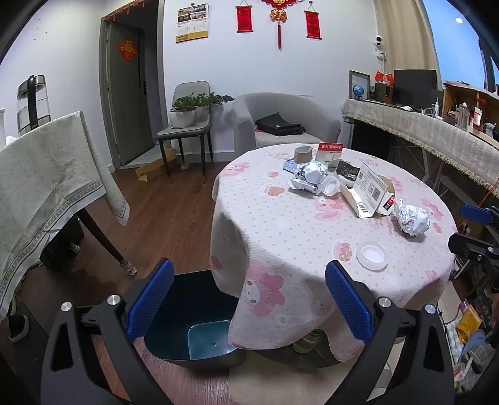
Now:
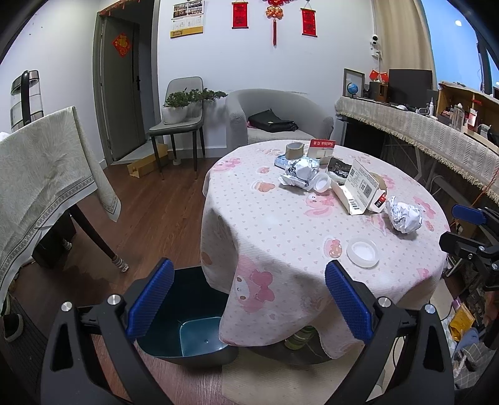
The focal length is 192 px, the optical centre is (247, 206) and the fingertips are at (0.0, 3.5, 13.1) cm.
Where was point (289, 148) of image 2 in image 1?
[297, 151]
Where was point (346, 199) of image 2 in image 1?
[355, 202]
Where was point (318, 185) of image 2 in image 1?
[327, 188]
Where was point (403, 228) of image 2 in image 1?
[412, 230]
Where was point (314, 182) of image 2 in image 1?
[323, 186]
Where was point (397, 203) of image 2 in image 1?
[405, 206]
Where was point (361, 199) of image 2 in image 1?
[370, 202]
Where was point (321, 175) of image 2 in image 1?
[330, 179]
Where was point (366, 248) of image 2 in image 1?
[375, 251]
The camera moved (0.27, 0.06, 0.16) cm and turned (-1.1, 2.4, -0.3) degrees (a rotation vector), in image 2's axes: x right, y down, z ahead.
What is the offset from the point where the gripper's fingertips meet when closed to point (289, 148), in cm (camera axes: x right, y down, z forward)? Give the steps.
Match in image 1: (297, 151)
Lens distortion: small
With the camera's turn undone = (297, 151) rotated by (1.1, -2.4, 0.3) degrees = (289, 148)
Parallax in x = 289 − 289 = 0 px, too small to triangulate
Estimated depth ≈ 33.3 cm
Right of the camera ≈ 7.6 cm
Down from the camera ≈ -10.6 cm
Offset = (right, down, depth) − fingertips = (7.6, -10.6, 33.3) − (0.0, 3.5, 13.1) = (7.6, -14.1, 20.2) cm
Is that point where the fingertips would close? no
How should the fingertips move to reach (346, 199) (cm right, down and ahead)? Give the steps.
Match in image 1: (355, 202)
Lens distortion: too large to triangulate
Estimated depth ≈ 24.1 cm
Right of the camera ≈ 13.7 cm
Down from the camera ≈ -0.9 cm
Offset = (right, down, depth) − fingertips = (13.7, -0.9, 24.1) − (0.0, 3.5, 13.1) = (13.7, -4.4, 11.0) cm
Is that point where the fingertips would close? no
